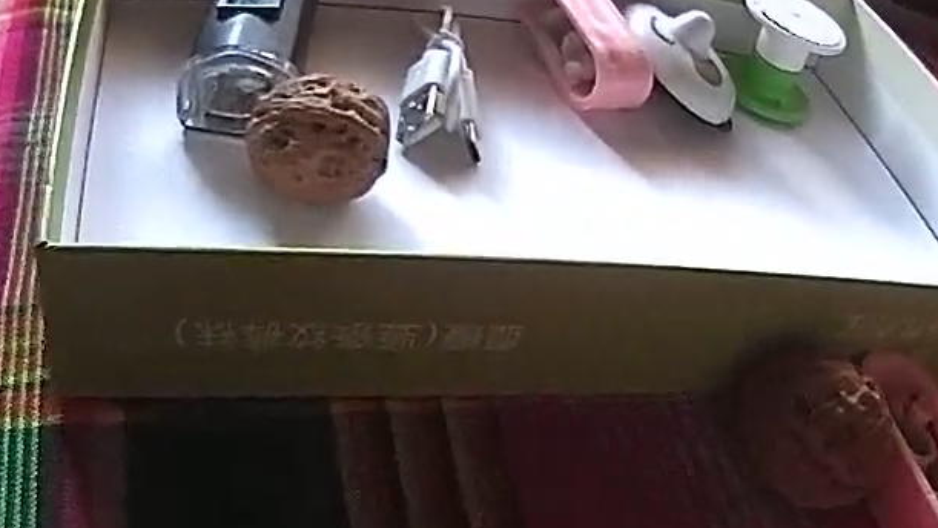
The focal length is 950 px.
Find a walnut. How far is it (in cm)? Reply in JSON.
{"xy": [317, 134], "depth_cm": 18.6}
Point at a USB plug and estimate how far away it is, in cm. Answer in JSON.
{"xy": [439, 95], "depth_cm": 21.9}
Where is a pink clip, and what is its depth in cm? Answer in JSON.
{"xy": [585, 39], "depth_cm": 23.7}
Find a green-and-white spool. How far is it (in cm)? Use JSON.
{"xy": [792, 54], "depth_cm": 26.0}
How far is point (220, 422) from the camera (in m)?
0.164
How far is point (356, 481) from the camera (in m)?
0.163
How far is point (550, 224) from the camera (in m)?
0.217
